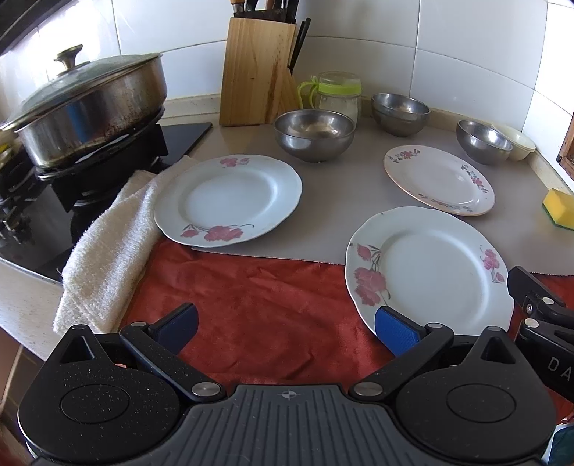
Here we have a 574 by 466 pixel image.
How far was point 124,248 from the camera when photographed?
0.262 meters

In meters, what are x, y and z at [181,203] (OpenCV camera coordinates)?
(-0.131, -0.038, 0.321)

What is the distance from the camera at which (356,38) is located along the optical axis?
0.427m

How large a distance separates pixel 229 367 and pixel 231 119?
0.451 m

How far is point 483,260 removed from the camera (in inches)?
9.22

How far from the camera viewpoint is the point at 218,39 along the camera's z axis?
0.462 meters

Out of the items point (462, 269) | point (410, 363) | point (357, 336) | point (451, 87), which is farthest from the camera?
point (451, 87)

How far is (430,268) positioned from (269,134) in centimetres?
35.2

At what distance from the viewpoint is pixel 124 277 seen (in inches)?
9.28

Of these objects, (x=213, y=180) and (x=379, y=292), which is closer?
(x=379, y=292)

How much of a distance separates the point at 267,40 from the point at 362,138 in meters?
0.241

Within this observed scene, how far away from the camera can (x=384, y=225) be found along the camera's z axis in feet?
0.896

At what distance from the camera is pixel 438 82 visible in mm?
452

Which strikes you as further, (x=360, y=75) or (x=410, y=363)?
(x=360, y=75)

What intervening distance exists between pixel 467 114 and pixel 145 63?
2.078 ft

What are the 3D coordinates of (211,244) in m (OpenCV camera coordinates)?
(-0.074, 0.011, 0.259)

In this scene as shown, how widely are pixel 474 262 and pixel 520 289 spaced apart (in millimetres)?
137

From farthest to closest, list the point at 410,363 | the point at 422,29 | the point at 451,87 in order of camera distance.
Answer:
the point at 451,87, the point at 422,29, the point at 410,363

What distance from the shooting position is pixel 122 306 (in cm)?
22.2

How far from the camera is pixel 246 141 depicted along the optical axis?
0.457 m

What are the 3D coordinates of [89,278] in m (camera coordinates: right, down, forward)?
(-0.205, 0.045, 0.227)

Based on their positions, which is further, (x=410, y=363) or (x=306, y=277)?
(x=306, y=277)
